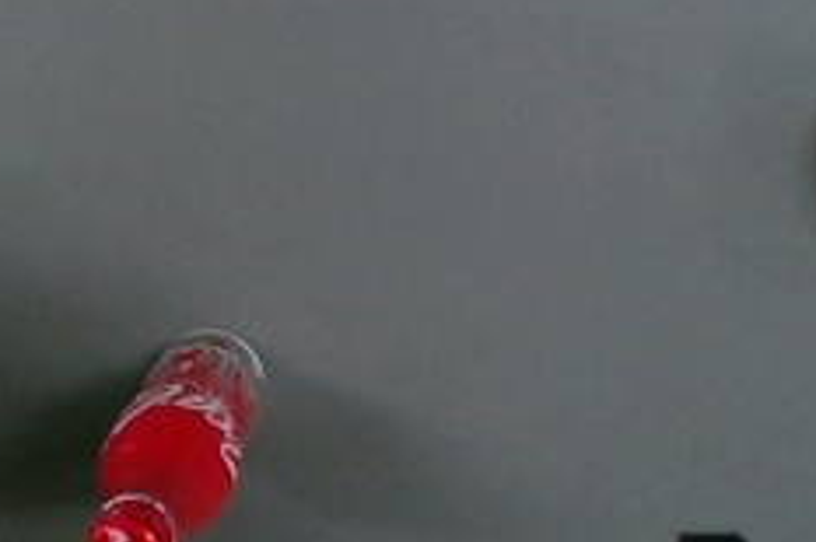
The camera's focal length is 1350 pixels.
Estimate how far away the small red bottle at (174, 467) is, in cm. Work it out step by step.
Actual size ≈ 5.1 cm
Edge pixels: (114, 427), (228, 503)
Size in the image = √((228 − 114)² + (503 − 427)²) = 137 px
Depth = focal length × actual size / size in the image = 1350 × 5.1 / 137 = 50.3 cm
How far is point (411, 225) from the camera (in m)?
0.62
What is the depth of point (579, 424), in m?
0.62
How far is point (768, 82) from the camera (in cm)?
60.6
